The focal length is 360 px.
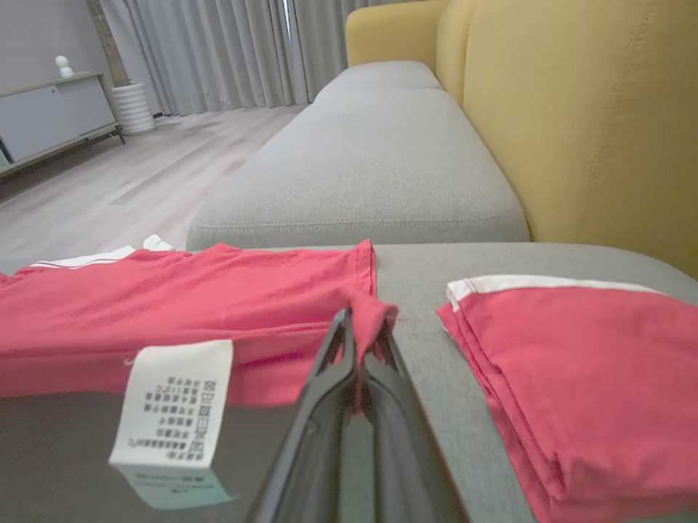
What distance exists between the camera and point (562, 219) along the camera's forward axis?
48.7cm

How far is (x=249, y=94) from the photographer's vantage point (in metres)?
3.490

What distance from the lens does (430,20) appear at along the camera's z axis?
7.371ft

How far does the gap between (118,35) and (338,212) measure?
3702 mm

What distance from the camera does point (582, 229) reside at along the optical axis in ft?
1.520

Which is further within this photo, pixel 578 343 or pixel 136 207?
pixel 136 207

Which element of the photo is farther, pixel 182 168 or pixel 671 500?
pixel 182 168

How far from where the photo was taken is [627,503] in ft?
0.467

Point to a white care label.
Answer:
(177,418)

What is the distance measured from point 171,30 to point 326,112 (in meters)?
3.116

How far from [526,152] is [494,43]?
445mm

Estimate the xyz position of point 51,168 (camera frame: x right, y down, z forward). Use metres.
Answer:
(-1.967, -0.614, 2.399)

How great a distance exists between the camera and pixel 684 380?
0.173 m

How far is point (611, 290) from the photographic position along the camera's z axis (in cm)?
24.2

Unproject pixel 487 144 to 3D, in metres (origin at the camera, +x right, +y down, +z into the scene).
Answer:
(0.332, -0.280, 0.873)

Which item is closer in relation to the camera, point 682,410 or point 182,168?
point 682,410

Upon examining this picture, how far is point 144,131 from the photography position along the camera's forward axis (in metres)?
3.039

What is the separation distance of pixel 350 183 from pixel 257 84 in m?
3.318
